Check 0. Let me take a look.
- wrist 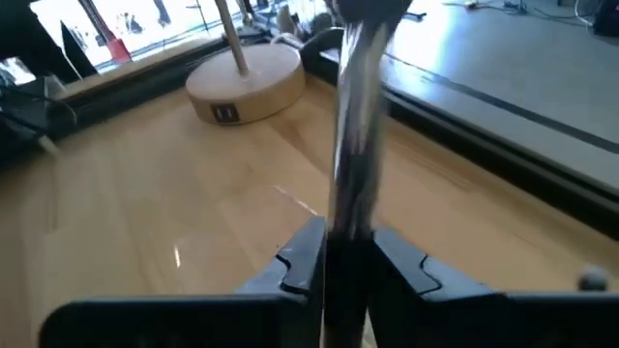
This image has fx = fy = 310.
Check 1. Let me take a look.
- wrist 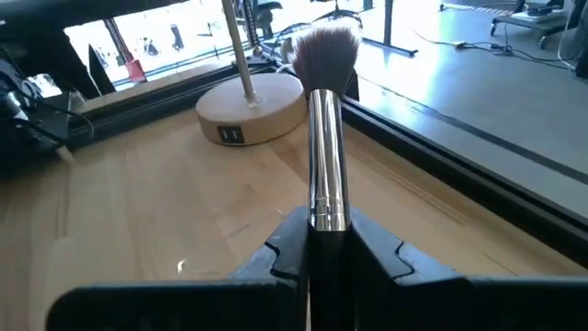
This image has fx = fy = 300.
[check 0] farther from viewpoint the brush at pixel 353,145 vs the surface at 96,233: the surface at 96,233
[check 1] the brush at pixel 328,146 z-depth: 9.9 cm
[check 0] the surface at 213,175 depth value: 28.9 cm
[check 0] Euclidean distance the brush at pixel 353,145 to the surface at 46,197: 34.9 cm
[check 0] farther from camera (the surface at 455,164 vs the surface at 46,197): the surface at 46,197
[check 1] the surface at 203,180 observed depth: 30.7 cm
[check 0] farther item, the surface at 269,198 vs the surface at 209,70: the surface at 209,70
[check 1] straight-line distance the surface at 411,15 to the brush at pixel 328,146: 431.6 cm
